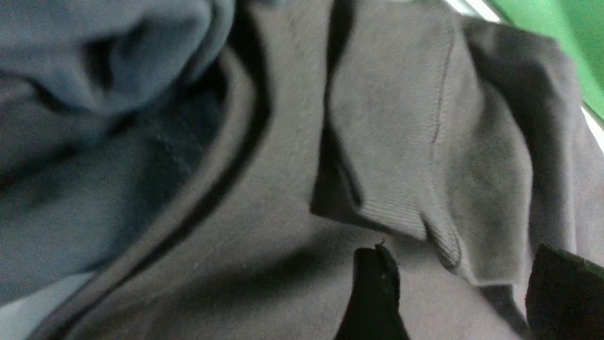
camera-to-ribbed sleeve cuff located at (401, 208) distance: 13.7 cm
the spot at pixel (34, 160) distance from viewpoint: 9.0 cm
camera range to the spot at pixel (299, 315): 13.9 cm
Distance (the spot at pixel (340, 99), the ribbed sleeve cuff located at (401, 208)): 4.0 cm
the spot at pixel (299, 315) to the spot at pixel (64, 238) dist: 7.6 cm
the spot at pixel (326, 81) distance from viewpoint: 13.2 cm
